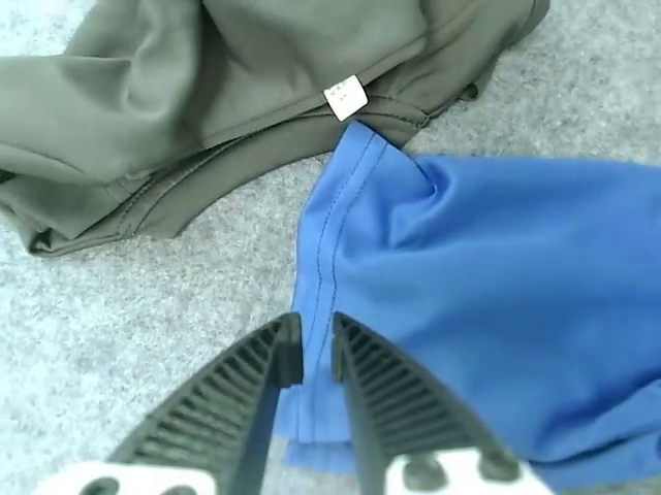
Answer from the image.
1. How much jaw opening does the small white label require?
1.4cm
